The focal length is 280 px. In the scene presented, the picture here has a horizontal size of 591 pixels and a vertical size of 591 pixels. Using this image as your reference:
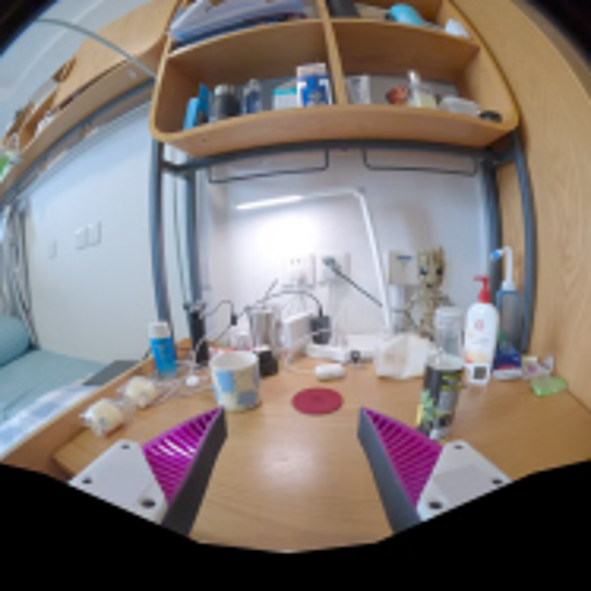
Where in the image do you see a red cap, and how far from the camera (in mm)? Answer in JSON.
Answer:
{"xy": [485, 292], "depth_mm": 465}

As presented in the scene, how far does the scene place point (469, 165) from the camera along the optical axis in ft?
2.035

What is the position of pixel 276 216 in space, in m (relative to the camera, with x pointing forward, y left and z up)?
(0.737, 0.051, 0.217)

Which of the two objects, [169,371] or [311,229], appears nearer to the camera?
[169,371]

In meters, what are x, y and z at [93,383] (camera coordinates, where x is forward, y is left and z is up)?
(0.693, 0.668, -0.289)

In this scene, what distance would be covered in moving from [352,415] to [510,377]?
34.9cm

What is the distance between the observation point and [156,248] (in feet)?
1.869

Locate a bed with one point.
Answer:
(17,387)

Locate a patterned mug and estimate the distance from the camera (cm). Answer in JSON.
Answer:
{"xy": [235, 380], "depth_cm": 41.6}

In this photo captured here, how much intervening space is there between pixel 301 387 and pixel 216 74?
82.7cm

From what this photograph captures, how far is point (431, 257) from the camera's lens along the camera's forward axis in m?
0.540

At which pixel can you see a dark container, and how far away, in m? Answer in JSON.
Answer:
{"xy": [440, 396], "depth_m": 0.282}

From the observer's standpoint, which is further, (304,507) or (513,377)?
(513,377)

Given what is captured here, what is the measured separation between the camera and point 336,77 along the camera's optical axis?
0.439 m

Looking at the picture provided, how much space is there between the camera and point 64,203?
2.751 ft

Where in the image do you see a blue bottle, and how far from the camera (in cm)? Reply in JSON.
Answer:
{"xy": [162, 352], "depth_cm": 52.2}

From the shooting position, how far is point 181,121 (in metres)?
0.543

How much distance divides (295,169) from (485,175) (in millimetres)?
551

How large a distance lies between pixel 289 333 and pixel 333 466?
1.197 ft

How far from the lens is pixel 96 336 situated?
2.976 ft

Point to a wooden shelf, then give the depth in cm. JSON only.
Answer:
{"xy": [330, 131], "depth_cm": 52.1}

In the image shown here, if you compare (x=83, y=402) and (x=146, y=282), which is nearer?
(x=83, y=402)

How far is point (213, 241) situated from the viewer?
2.549 ft
